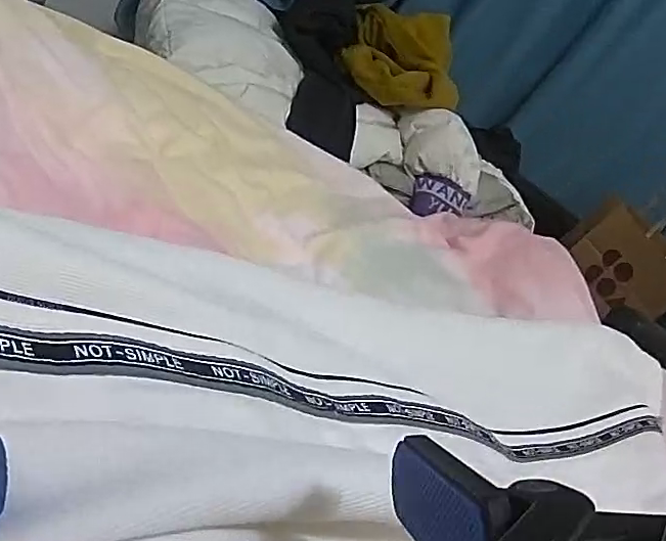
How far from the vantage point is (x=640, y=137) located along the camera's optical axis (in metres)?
1.98

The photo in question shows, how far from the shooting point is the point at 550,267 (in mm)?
726

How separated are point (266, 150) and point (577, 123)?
59.60 inches

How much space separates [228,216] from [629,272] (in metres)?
1.59

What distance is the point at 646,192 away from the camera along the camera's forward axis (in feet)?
6.80

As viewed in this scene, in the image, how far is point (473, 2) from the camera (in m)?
1.70

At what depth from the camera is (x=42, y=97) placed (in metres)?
0.42

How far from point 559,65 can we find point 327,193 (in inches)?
56.16

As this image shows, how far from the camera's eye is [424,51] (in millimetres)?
1380

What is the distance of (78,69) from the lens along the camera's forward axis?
479 mm

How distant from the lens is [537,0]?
5.717 ft

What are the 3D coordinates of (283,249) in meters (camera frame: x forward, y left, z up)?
(0.490, 0.031, 0.013)

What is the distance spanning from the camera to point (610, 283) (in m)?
1.87

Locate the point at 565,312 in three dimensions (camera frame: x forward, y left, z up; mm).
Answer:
(671, -207, -37)

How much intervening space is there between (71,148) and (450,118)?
0.99 meters

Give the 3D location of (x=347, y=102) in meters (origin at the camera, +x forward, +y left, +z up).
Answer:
(1.267, -0.028, 0.274)
